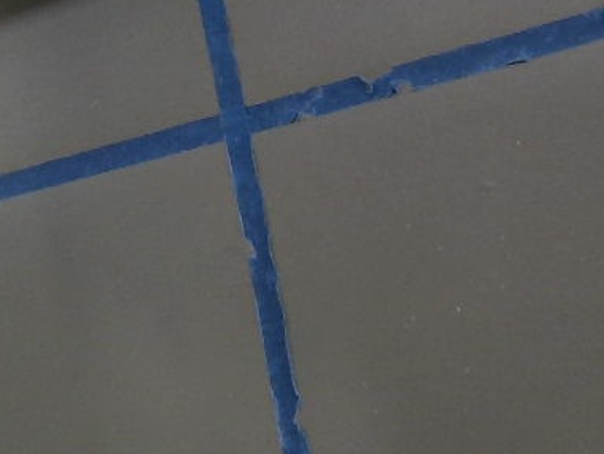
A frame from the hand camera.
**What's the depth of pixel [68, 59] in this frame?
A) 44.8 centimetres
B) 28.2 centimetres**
B

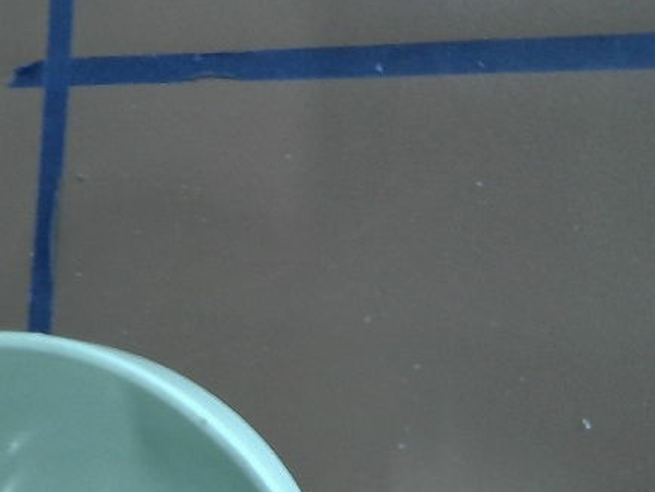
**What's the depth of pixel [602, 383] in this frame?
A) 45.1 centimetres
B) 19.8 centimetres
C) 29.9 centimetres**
B

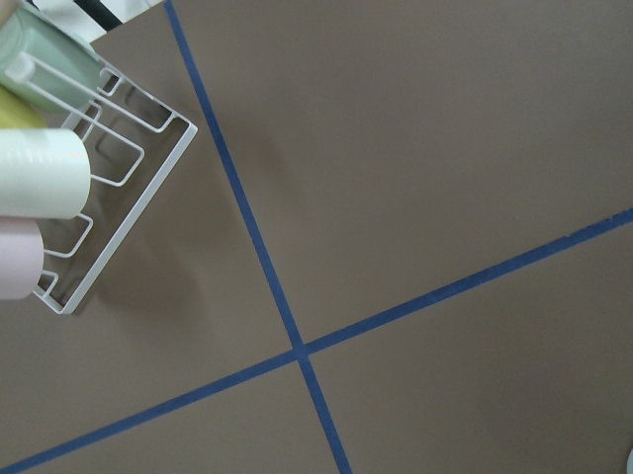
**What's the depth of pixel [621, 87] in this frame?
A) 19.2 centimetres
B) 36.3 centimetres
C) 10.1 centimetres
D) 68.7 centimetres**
B

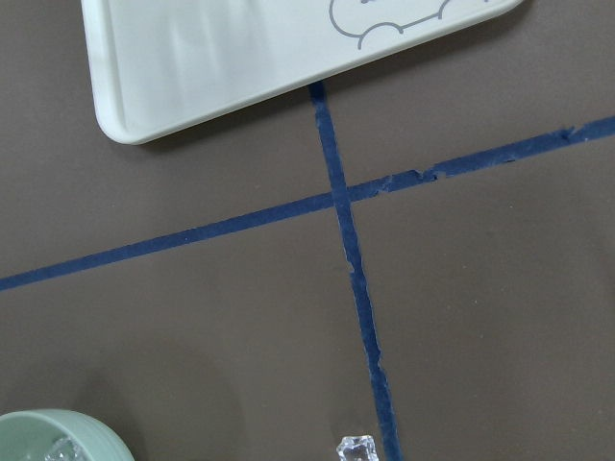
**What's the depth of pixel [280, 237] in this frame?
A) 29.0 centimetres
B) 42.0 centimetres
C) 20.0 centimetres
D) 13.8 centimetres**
A

